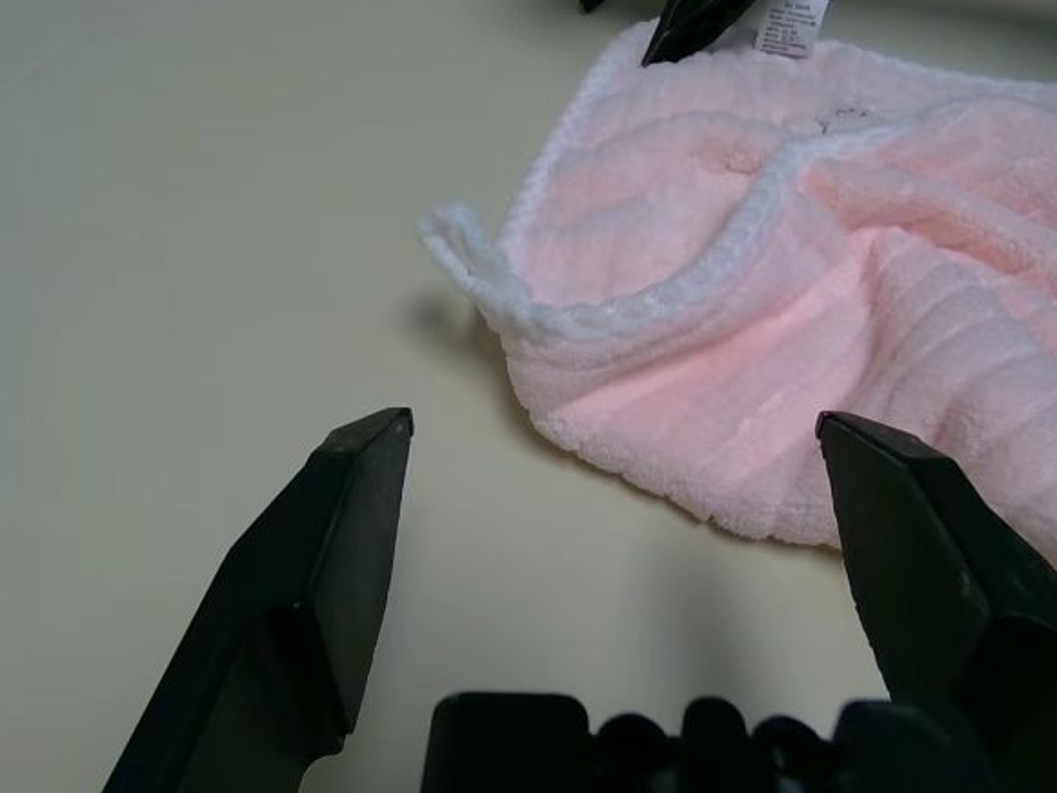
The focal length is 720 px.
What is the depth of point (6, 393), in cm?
20.7
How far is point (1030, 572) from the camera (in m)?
0.079
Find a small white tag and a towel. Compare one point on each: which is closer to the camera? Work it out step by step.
Small white tag: at (792, 20), depth ≈ 32.1 cm
Towel: at (752, 242), depth ≈ 21.7 cm
Compare the depths: 21.7 < 32.1
Answer: towel
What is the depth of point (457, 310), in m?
0.229
